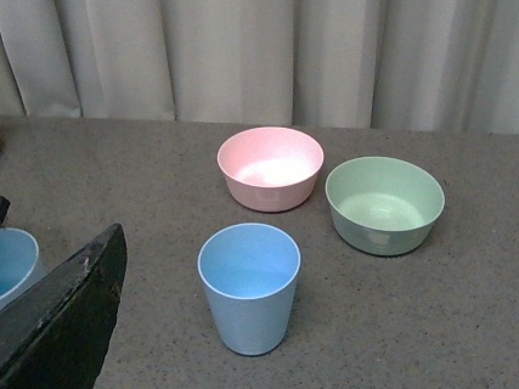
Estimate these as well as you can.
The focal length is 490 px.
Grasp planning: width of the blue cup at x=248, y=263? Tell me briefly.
2.5 inches, roughly.
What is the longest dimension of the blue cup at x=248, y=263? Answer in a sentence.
It's about 4.0 inches long.
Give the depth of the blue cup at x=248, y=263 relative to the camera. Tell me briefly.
Approximately 16.2 inches.
